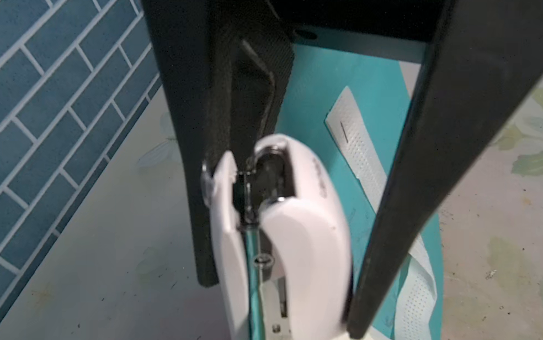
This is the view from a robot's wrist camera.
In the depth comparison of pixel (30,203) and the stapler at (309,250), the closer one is the stapler at (309,250).
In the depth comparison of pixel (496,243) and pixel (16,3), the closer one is pixel (496,243).
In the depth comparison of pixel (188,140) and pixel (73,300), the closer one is pixel (188,140).
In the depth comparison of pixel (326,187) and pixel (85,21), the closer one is pixel (326,187).
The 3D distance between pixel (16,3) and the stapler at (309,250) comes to forty-nine centimetres.
